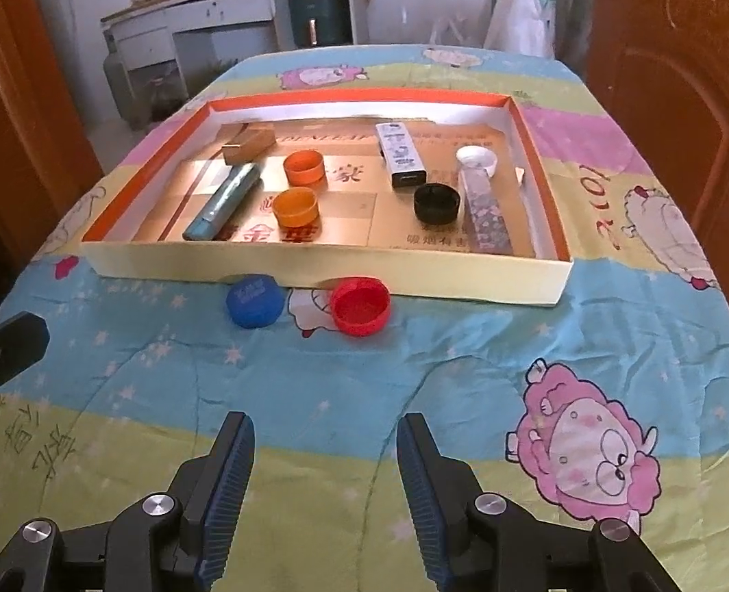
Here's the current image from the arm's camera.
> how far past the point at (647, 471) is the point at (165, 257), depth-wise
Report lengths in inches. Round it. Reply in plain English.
Looks like 3 in.
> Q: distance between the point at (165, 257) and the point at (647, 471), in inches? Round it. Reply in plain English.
Somewhere around 11 in.
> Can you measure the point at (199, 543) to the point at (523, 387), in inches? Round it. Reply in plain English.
It comes to 6 in.
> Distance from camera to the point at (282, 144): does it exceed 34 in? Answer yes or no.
No
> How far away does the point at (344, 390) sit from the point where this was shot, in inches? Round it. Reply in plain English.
Roughly 7 in from the viewpoint.
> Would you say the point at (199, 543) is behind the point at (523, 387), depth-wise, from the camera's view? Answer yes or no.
No
